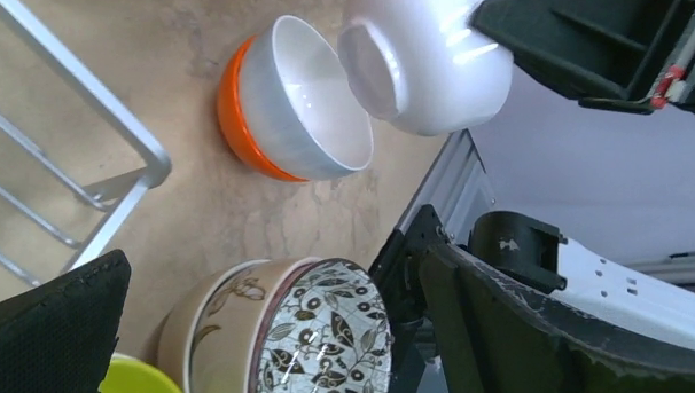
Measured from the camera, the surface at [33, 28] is 17.6 centimetres away.
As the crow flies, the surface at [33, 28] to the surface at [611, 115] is 65.9 centimetres.
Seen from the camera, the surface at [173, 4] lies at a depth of 35.2 centimetres.
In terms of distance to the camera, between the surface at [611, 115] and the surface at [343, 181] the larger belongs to the surface at [611, 115].
